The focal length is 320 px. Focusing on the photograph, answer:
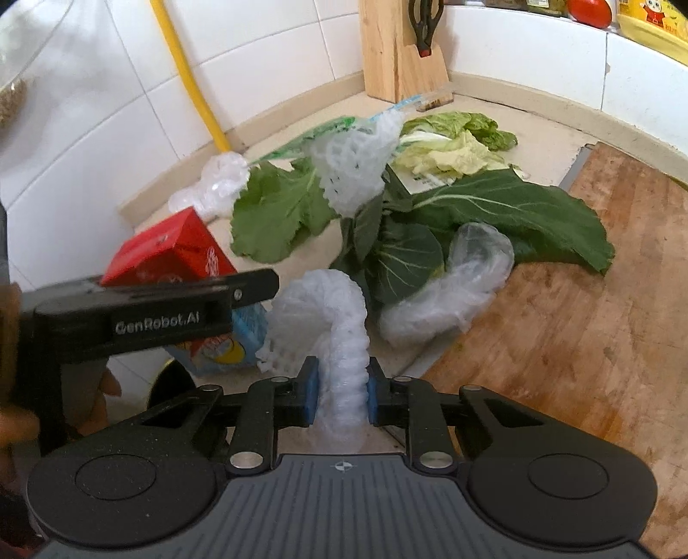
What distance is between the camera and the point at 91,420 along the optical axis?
0.120m

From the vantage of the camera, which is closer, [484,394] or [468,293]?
[484,394]

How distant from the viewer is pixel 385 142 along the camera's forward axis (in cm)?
18.7

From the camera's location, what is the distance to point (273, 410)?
0.076 m

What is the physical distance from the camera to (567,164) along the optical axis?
28.9cm

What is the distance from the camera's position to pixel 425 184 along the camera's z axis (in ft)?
0.788

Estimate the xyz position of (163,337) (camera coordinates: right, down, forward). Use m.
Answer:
(-0.069, 0.018, 0.108)

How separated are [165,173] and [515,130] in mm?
513

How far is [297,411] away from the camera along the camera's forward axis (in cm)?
8.7

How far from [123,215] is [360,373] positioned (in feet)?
1.534

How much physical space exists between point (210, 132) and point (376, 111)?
0.866 feet

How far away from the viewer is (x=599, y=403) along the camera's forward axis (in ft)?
0.414

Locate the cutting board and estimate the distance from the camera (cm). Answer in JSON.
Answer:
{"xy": [580, 310], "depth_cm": 16.3}

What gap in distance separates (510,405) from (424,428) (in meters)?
0.027

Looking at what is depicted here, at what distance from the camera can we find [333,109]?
512 mm

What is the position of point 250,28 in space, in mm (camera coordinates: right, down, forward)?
(-149, -415, 367)

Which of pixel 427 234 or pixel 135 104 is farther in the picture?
pixel 135 104

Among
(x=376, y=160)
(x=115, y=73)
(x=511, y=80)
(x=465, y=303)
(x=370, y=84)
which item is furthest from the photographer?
(x=370, y=84)
